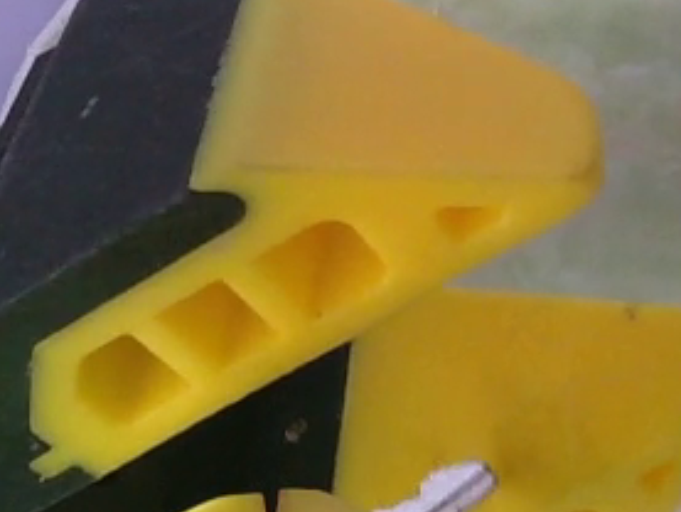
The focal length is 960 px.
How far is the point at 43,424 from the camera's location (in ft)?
0.317

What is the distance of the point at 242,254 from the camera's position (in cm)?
8.7

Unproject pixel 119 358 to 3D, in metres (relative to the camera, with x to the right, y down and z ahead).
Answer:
(-0.023, 0.011, 0.100)

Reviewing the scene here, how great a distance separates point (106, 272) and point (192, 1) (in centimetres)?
3.2

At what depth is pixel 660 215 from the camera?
0.352 m

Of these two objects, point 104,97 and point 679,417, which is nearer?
point 104,97

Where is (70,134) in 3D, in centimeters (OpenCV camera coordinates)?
(-2.8, -1.3, 9.6)

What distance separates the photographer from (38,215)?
91 millimetres

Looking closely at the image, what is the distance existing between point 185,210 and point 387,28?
28 mm

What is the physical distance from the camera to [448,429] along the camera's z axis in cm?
13.2

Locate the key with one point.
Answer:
(438, 500)

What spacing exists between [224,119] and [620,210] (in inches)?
11.85

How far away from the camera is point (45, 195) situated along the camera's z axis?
0.092m

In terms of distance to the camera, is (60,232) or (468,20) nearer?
(60,232)

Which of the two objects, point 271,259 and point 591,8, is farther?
point 591,8

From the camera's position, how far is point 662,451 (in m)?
0.137

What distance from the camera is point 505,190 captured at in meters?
0.091

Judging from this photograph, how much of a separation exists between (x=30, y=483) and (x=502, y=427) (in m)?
0.063
